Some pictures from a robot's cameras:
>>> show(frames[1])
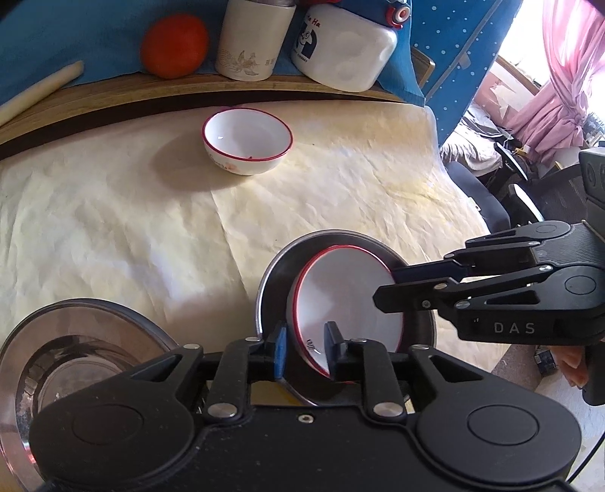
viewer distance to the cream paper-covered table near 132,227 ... 202mm
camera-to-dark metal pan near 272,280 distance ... 167mm
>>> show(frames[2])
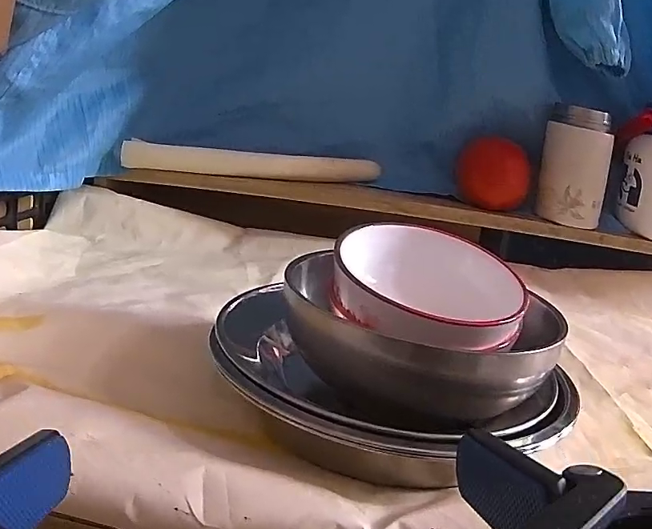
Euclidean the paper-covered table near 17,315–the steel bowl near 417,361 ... 199mm
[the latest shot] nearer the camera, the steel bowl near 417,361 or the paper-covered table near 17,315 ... The steel bowl
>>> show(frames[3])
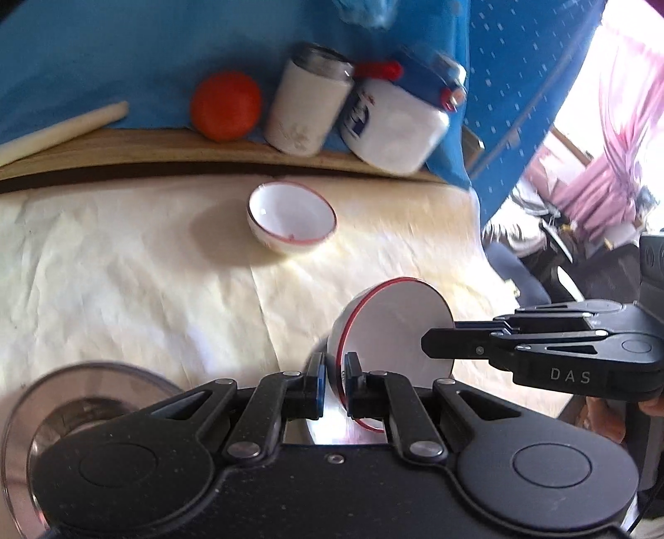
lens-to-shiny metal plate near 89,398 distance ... 138mm
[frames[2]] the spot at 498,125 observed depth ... 554mm
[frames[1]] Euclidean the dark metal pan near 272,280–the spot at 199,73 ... 236mm
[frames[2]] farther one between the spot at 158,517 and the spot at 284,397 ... The spot at 284,397
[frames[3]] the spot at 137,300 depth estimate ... 211mm
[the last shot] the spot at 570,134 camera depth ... 1804mm
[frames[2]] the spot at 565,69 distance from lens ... 532mm
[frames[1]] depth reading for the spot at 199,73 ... 234mm
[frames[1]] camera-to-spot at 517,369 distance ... 1045mm
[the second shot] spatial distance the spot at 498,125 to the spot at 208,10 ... 295mm
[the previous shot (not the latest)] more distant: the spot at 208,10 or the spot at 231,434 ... The spot at 208,10
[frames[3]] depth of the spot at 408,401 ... 84mm
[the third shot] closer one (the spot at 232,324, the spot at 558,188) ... The spot at 232,324
